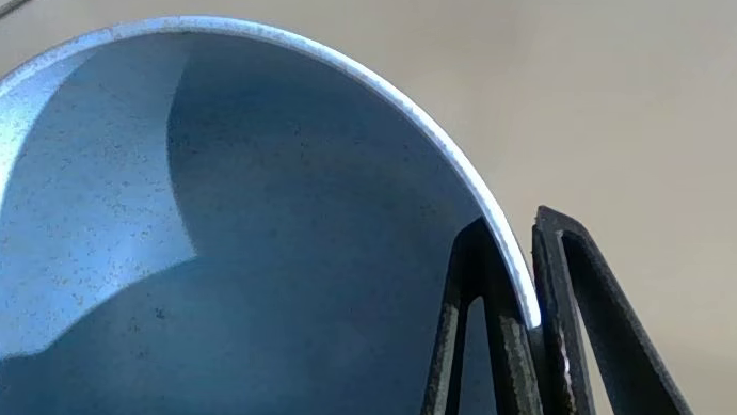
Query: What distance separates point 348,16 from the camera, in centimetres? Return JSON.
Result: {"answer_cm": 24.8}
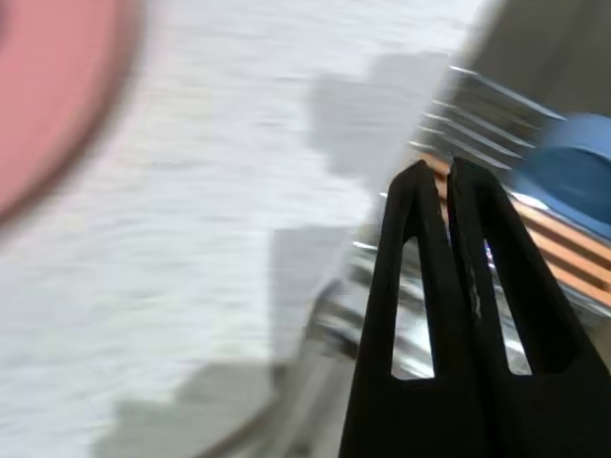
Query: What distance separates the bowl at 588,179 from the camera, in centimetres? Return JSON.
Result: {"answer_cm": 48.4}
